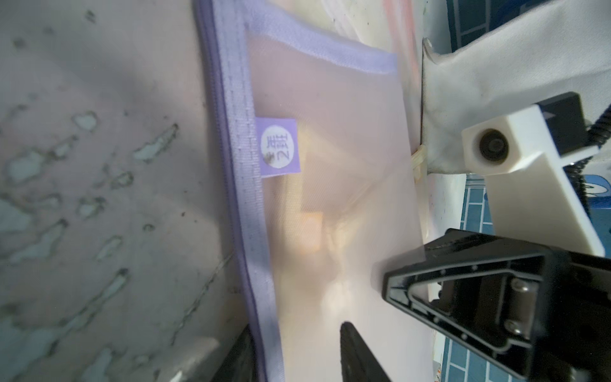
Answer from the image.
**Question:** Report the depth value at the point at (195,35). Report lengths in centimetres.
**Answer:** The point at (195,35) sits about 7.2cm away.

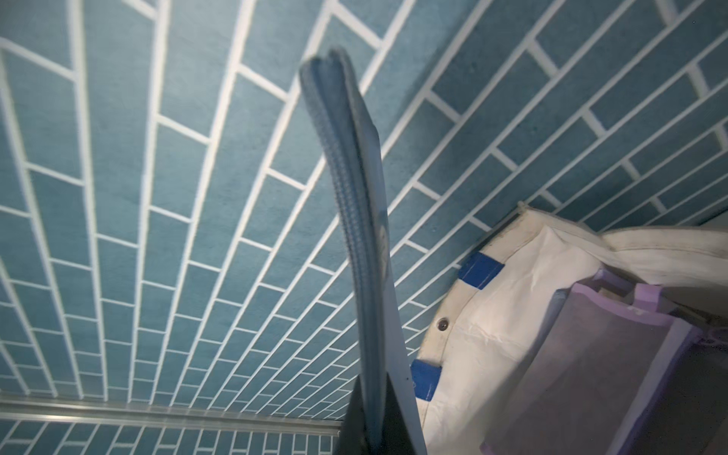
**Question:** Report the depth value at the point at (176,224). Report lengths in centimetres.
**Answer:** The point at (176,224) sits about 25.5cm away.

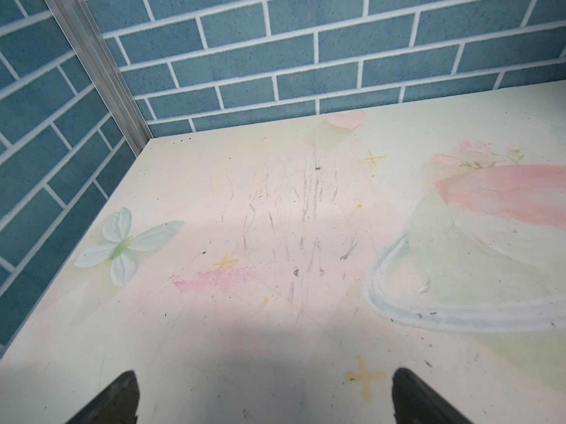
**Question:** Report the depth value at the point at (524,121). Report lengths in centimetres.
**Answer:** The point at (524,121) sits about 32.8cm away.

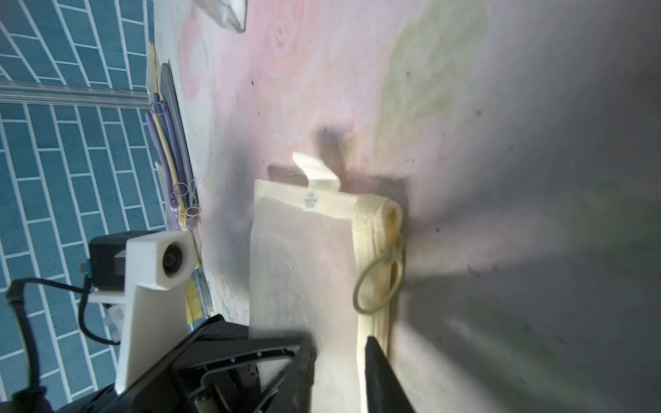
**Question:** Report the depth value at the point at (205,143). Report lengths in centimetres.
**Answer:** The point at (205,143) sits about 31.4cm away.

